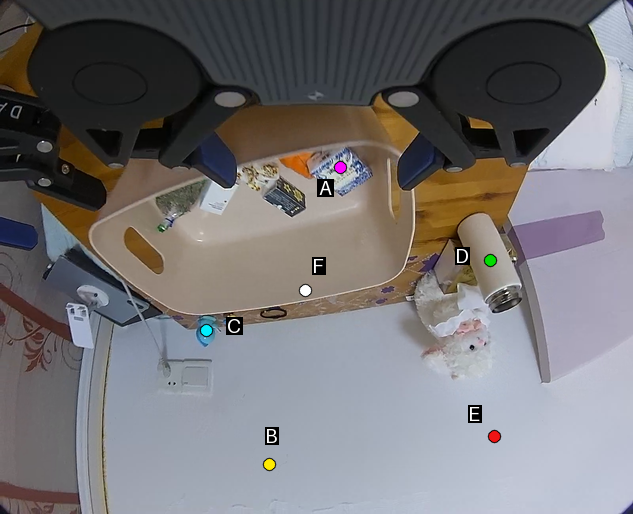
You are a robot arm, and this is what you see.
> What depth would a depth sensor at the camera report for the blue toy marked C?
approx. 62.6 centimeters
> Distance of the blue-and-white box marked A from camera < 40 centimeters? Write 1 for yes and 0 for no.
1
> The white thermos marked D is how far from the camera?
approx. 37.5 centimeters
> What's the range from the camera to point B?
approx. 51.4 centimeters
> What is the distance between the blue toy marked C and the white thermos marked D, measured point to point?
approx. 58.6 centimeters
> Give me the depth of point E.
approx. 45.3 centimeters
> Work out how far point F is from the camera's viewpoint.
approx. 35.1 centimeters
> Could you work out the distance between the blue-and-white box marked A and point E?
approx. 61.3 centimeters
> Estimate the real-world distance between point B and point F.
approx. 44.6 centimeters
